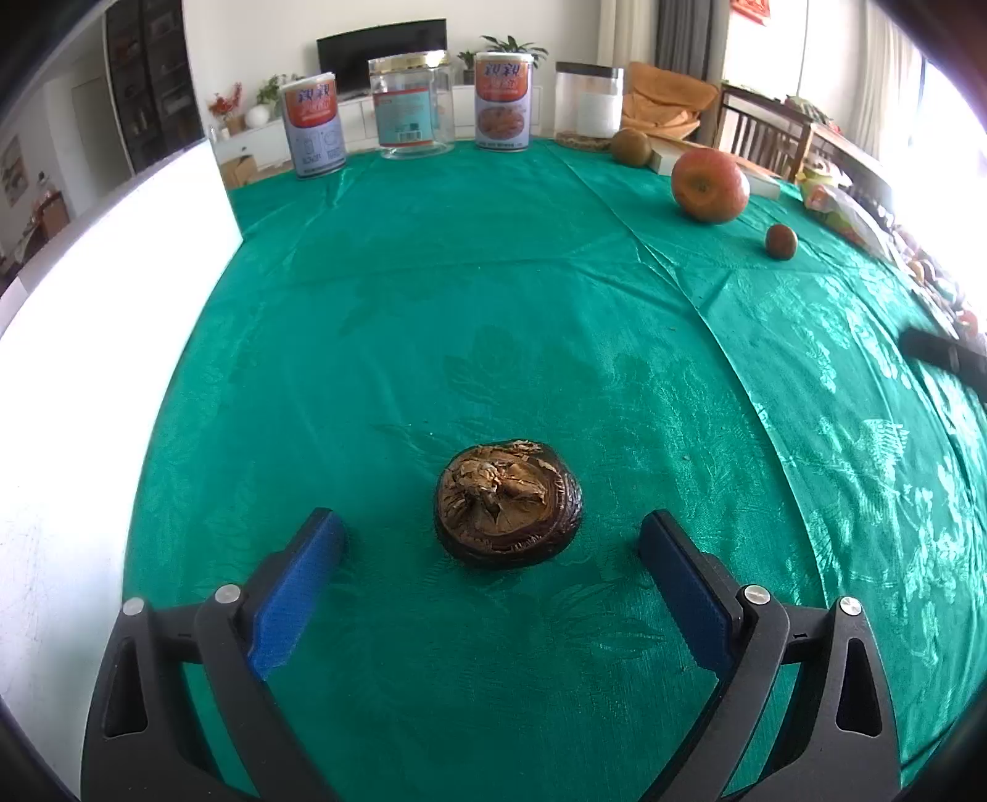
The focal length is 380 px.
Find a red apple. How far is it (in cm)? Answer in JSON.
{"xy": [710, 186], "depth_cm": 22.0}
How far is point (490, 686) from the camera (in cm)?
8.5
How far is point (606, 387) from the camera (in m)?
0.148
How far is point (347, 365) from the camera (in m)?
0.157
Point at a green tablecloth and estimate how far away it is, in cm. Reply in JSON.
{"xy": [494, 321], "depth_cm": 17.2}
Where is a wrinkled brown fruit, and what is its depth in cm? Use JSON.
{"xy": [507, 503], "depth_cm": 9.3}
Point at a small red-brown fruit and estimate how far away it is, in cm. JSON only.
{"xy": [781, 241], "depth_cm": 21.7}
